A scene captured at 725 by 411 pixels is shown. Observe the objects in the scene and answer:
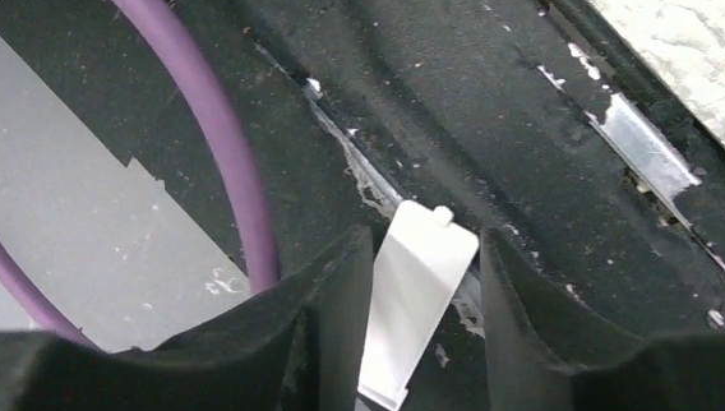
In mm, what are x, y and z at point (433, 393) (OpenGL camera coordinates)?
(21, -55, -166)

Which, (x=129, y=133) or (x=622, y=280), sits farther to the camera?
(x=129, y=133)

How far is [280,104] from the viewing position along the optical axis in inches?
6.26

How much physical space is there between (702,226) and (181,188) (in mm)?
149

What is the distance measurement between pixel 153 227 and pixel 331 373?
115mm

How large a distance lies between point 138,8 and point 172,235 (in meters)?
0.082

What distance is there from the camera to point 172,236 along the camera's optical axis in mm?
188

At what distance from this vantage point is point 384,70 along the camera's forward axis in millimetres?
149

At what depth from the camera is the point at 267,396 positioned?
0.062m

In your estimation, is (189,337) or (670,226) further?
(670,226)

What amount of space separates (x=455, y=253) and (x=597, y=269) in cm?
3.8

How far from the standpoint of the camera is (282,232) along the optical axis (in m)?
0.170

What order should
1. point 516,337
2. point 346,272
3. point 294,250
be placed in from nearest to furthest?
1. point 516,337
2. point 346,272
3. point 294,250

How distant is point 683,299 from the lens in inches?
5.31

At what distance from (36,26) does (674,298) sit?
20.5cm

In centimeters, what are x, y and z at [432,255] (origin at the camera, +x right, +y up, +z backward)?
(1.9, -1.4, -15.1)

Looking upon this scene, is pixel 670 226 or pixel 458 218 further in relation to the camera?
pixel 458 218

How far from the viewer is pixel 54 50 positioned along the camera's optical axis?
18.5 centimetres

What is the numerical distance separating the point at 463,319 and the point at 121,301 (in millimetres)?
120

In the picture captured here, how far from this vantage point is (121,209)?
193 mm

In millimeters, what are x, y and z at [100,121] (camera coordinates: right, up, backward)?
(-81, 27, -186)

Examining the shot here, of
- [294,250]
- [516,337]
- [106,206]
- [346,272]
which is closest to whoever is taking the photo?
[516,337]

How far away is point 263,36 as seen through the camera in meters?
0.158
